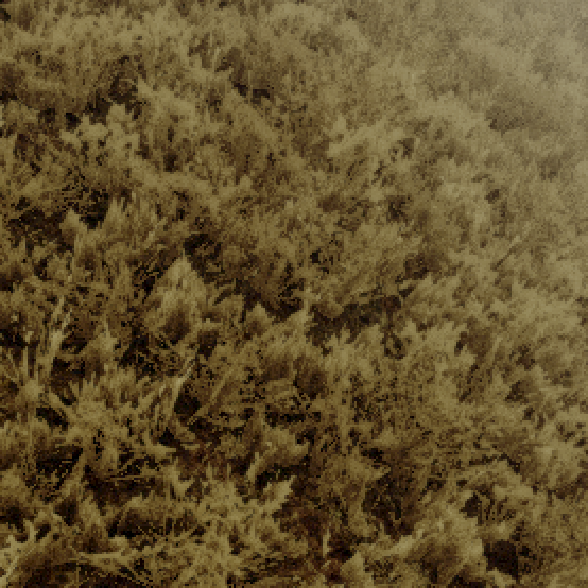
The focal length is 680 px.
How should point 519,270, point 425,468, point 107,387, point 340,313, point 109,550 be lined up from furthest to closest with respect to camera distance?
1. point 519,270
2. point 340,313
3. point 425,468
4. point 107,387
5. point 109,550

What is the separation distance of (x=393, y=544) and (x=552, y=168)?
488 centimetres

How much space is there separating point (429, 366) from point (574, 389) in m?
1.22

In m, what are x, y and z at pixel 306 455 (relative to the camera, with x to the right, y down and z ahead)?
(0.08, 0.89, 3.70)

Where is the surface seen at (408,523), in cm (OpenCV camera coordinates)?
(62, 126, 356)

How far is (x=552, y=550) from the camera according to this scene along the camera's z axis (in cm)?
351

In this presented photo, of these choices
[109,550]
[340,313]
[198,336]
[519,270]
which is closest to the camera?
[109,550]

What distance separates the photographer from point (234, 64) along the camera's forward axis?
5681mm

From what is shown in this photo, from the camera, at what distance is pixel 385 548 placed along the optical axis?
3.45m

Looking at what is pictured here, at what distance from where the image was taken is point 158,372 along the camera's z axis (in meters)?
3.59

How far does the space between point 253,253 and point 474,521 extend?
75.7 inches

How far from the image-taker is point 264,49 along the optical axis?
5573 mm

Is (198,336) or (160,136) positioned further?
(160,136)

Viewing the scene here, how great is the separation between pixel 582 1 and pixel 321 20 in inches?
170

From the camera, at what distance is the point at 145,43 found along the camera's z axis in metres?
4.82

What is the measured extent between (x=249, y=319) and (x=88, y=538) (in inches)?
62.0

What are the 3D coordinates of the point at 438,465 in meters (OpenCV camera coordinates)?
(0.81, 0.97, 3.69)

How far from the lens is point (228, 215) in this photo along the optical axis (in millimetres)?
4290

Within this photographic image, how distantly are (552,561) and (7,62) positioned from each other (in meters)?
4.23

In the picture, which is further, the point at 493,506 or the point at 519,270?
the point at 519,270

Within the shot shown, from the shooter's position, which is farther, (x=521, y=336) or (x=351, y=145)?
(x=351, y=145)

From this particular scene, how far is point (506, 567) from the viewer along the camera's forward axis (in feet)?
11.8

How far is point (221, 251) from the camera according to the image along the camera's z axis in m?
4.37
